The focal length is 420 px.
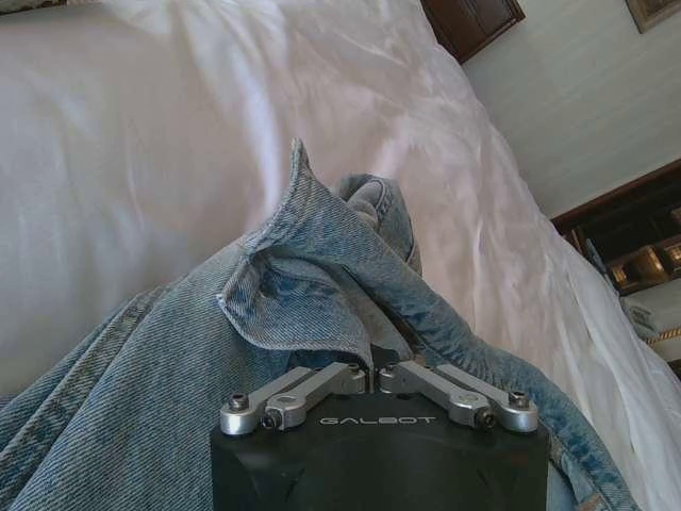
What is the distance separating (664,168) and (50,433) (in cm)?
393.7

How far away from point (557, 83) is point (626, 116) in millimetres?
563

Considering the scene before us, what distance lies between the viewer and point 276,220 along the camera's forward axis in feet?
0.61

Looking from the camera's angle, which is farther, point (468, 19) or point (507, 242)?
point (468, 19)

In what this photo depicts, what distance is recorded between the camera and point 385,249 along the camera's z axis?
221 mm

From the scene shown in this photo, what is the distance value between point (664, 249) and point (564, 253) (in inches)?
50.37

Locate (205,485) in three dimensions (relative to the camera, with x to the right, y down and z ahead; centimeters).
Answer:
(-4.9, 8.2, 15.0)

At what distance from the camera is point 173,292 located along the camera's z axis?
17.8 centimetres

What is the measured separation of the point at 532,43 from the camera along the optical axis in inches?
114.19

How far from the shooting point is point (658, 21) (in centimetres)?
266.8

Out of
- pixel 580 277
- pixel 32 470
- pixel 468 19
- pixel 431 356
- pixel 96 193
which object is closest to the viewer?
pixel 32 470

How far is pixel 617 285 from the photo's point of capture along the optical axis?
2305 mm

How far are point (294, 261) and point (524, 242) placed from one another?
872 millimetres

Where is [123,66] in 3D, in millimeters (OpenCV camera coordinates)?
(-124, -110, 236)

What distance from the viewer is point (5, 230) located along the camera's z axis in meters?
0.15

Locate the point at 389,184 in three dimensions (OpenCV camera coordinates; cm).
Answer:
(3.5, -5.5, 30.7)

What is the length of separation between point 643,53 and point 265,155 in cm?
346.9

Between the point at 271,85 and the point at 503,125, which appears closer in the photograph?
the point at 271,85

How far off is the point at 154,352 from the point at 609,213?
153.33 inches

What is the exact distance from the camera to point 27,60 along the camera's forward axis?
19.0cm

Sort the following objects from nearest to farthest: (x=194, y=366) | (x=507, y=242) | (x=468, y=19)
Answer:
(x=194, y=366) → (x=507, y=242) → (x=468, y=19)

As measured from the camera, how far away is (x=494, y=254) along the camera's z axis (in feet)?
2.33
